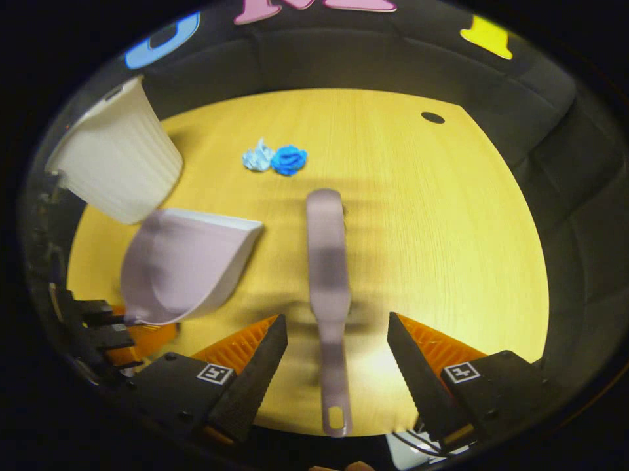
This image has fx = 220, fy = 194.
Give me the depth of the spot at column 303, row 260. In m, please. approx. 0.199 meters
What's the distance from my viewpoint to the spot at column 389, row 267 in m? approx. 0.188 meters
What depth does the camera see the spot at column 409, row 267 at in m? approx. 0.185 meters
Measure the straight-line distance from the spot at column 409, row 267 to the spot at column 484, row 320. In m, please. approx. 0.114 meters
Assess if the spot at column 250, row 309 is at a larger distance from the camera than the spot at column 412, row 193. no
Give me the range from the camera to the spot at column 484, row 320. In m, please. approx. 0.149 meters
